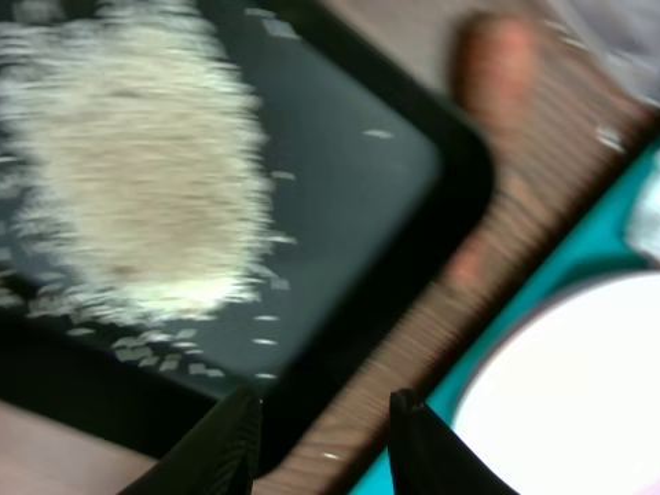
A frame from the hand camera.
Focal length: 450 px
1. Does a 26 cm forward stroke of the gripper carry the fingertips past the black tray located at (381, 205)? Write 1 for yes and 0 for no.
1
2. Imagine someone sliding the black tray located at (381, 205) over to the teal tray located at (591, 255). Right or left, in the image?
Right.
